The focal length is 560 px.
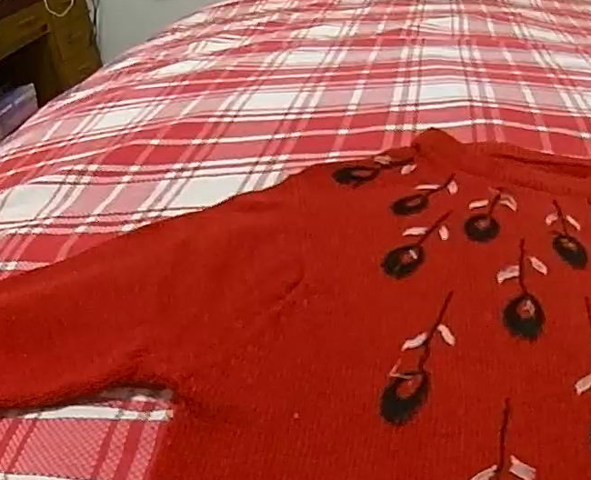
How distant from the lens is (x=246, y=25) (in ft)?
2.947

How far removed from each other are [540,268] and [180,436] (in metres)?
0.187

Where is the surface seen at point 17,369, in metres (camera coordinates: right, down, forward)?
(-0.147, 0.057, 0.260)

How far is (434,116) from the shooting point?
444mm

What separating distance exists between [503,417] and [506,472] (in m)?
0.024

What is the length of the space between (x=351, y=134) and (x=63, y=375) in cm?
28.4

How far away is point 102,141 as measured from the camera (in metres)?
0.506

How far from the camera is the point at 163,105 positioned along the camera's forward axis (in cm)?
55.8

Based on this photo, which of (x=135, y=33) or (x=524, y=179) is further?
(x=135, y=33)

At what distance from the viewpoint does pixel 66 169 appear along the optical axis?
1.468 ft

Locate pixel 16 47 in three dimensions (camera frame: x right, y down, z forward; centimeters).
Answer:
(-99.7, -75.1, 174.8)

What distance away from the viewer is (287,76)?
58.6cm

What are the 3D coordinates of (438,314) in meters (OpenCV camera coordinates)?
(0.064, 0.033, 0.244)

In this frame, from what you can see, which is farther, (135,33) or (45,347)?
(135,33)

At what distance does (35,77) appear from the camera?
197.7cm

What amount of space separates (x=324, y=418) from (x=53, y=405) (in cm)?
13.4

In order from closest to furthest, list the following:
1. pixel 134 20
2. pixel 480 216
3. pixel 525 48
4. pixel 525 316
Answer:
pixel 525 316
pixel 480 216
pixel 525 48
pixel 134 20

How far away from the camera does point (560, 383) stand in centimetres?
19.6

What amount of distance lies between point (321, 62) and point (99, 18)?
198.8cm

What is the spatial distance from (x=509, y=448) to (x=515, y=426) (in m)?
0.010

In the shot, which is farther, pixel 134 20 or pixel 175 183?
pixel 134 20

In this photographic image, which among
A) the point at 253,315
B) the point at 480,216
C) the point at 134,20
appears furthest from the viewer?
the point at 134,20

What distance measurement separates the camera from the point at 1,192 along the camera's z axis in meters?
0.462
